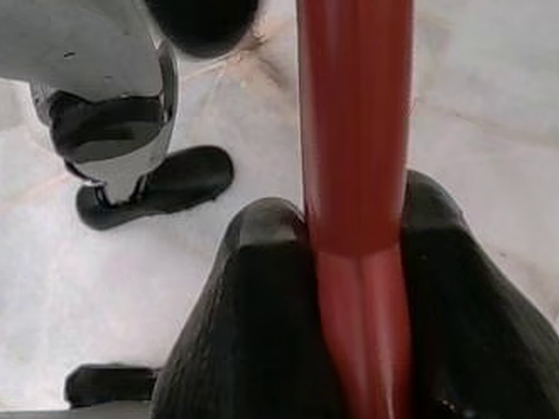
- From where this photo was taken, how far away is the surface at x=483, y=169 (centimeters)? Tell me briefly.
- The z-distance from the camera to the surface at x=483, y=169 is 80.7 cm.
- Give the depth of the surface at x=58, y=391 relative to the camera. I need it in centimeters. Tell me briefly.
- The surface at x=58, y=391 lies at roughly 76.9 cm from the camera.
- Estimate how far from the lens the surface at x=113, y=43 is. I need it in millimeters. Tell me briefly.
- From where the picture was taken, the surface at x=113, y=43 is about 372 mm away.
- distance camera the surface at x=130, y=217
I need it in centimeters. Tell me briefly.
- The surface at x=130, y=217 is at a depth of 76.4 cm.
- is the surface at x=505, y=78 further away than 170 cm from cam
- Nope
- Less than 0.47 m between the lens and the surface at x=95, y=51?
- Yep
